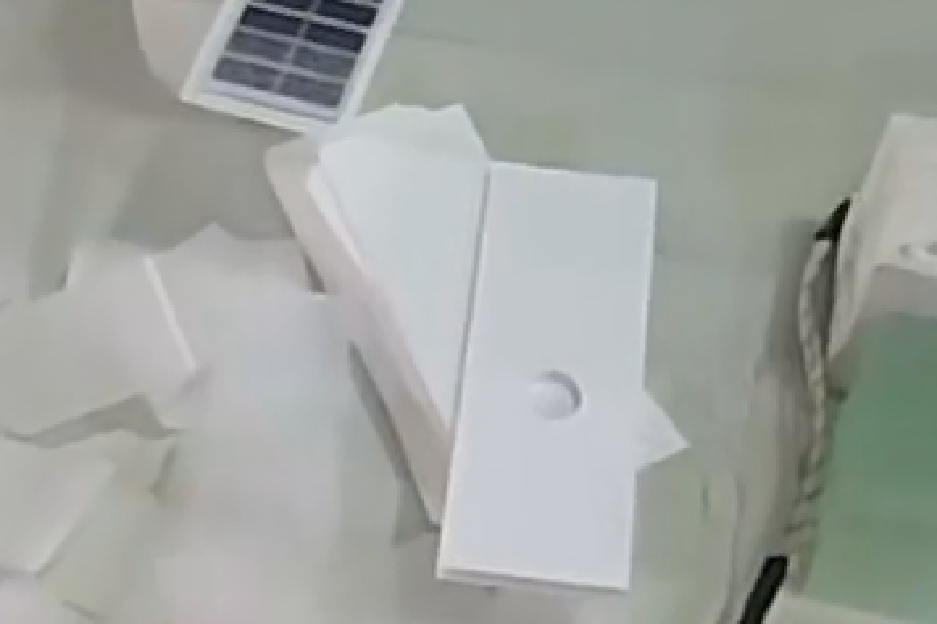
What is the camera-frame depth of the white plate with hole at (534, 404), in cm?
48.7
